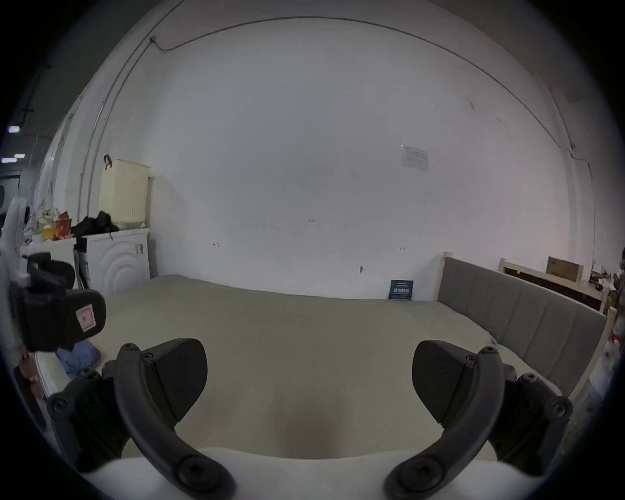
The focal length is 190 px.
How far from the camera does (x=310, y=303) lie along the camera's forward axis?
1.03 m

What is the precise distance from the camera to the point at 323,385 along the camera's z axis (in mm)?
431

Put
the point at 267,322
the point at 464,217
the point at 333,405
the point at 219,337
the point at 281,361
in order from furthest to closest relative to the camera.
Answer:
the point at 464,217 → the point at 267,322 → the point at 219,337 → the point at 281,361 → the point at 333,405

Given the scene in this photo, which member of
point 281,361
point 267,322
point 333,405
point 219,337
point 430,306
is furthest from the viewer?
point 430,306

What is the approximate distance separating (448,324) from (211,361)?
1.03m

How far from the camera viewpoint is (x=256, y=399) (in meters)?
0.35

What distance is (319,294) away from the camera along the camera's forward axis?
1.19 metres

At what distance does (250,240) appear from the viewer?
1154mm

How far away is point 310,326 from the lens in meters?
0.76

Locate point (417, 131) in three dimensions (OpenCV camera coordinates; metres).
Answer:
(0.762, -0.868, 1.027)

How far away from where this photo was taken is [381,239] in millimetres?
1140

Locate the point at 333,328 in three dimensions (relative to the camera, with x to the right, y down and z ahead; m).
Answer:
(0.089, 0.339, 0.750)

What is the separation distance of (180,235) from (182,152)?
2.149ft

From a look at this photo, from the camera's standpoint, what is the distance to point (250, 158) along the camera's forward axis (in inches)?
42.63

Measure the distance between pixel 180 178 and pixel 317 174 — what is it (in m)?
1.03

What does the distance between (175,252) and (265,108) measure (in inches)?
49.64

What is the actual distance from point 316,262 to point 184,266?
1004 millimetres

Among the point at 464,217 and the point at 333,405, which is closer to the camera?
the point at 333,405

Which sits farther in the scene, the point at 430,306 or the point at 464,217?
the point at 464,217

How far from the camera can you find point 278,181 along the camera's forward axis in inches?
43.41

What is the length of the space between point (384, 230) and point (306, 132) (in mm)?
822

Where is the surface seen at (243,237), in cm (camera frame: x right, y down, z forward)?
(-45.5, -8.6, 115.3)
